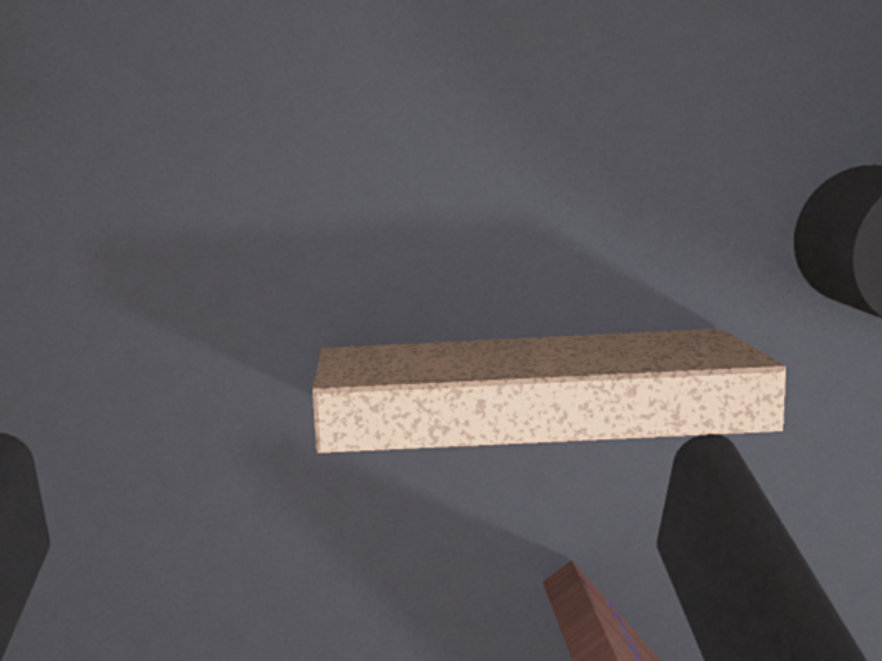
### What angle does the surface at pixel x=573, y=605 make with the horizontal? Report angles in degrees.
90 deg

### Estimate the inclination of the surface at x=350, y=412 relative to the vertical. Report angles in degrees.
90 deg

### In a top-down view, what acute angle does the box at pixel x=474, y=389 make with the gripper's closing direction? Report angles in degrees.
3 deg

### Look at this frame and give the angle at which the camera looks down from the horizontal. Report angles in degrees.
77 deg

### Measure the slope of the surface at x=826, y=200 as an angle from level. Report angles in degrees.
90 deg

